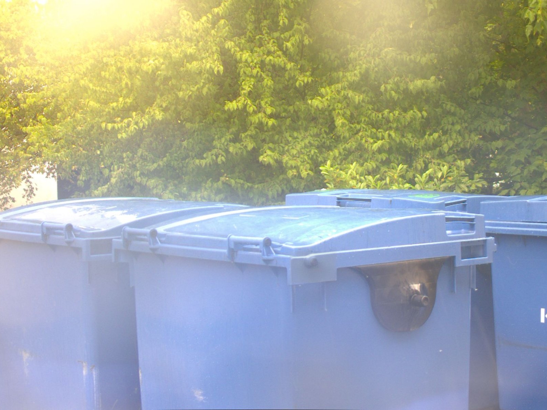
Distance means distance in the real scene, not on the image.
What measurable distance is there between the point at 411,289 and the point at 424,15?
21.9 feet

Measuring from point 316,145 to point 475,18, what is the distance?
80.3 inches

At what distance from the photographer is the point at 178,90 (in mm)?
10585

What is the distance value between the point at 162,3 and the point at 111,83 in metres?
1.19

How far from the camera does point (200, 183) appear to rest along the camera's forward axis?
10.6m

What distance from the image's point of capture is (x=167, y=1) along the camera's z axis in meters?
10.1

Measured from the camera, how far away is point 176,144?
1112 cm

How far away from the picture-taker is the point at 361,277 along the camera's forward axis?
158 inches

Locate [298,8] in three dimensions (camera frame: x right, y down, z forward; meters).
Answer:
(0.20, -1.58, 9.49)

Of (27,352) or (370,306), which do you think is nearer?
(370,306)

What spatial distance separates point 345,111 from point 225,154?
1312 millimetres

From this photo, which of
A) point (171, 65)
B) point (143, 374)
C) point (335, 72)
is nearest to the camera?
point (143, 374)

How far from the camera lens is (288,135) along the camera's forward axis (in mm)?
10315

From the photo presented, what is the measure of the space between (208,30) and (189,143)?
2.42 metres

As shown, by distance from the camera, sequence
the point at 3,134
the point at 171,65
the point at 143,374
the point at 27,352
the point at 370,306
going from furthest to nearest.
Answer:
the point at 3,134
the point at 171,65
the point at 27,352
the point at 143,374
the point at 370,306

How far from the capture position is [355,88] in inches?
370

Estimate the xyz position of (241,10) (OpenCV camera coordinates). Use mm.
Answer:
(-280, -1663, 10082)

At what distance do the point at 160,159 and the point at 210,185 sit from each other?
514 millimetres

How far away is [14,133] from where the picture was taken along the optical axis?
14609 mm

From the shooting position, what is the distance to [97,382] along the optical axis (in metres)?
5.04

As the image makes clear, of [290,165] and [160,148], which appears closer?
[290,165]

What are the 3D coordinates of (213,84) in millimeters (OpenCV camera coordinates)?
(-506, -1004, 9813)

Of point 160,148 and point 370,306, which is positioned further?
point 160,148
